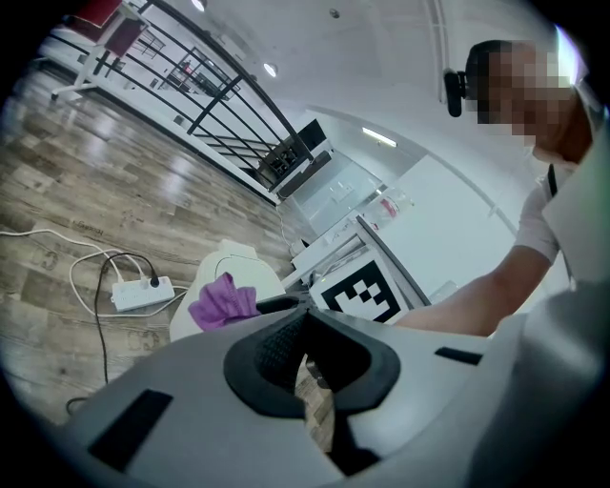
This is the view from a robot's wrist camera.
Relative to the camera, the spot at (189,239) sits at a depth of 65.0 cm.
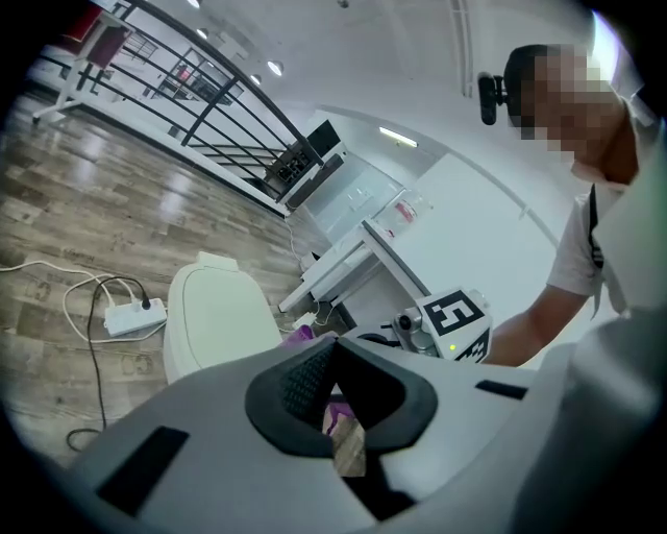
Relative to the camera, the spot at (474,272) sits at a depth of 102.2 cm.
